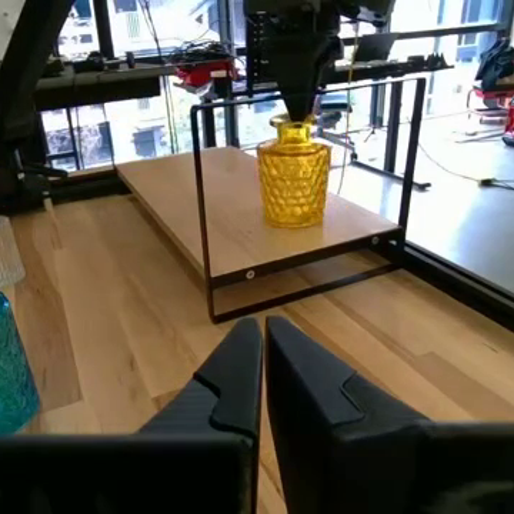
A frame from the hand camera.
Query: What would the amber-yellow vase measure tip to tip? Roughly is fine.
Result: 99 millimeters.
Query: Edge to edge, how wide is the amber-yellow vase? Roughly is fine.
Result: 64 millimeters.
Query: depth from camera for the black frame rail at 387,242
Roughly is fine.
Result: 466 millimeters.
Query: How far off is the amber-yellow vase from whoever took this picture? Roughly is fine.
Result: 428 millimeters.
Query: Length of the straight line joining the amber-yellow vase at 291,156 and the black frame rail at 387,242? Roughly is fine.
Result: 134 millimeters.
